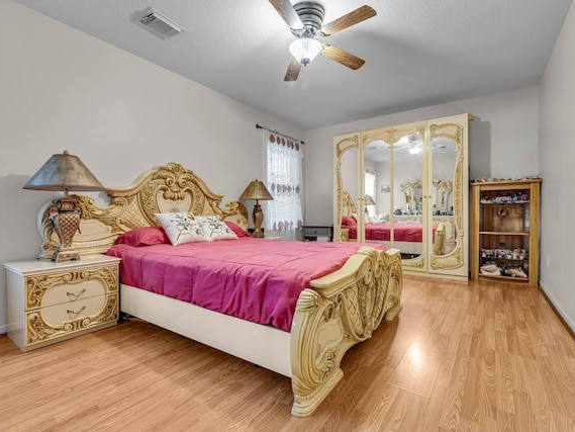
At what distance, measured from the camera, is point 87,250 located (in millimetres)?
2556

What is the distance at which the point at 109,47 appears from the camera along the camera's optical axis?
110 inches

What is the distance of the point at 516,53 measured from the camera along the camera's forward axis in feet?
10.1

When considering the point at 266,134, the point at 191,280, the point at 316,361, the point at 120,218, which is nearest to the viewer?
the point at 316,361

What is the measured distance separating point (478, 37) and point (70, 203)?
3.77m

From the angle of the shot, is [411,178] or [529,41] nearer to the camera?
[529,41]

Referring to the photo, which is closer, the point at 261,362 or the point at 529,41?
the point at 261,362

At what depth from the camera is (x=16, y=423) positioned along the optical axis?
1.27 meters

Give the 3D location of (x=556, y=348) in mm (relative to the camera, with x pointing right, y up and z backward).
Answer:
(1763, -871, -2036)

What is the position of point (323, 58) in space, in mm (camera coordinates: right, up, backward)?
(369, 1624, -3100)

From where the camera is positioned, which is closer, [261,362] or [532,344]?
[261,362]

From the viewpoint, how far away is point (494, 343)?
210cm

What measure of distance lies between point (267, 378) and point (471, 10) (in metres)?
3.05

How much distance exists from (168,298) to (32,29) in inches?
94.7

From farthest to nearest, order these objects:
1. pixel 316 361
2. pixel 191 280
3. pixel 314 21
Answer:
1. pixel 314 21
2. pixel 191 280
3. pixel 316 361

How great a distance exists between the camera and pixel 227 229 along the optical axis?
3.38 m

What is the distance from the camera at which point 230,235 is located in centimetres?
333

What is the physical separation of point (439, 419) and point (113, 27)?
11.7 ft

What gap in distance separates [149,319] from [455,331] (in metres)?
2.33

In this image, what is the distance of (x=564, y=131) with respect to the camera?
2.66 metres

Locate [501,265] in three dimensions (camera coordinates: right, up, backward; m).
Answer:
(2.82, -0.65, -4.06)

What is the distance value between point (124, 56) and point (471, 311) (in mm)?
4112

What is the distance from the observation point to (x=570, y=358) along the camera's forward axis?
1.90 meters
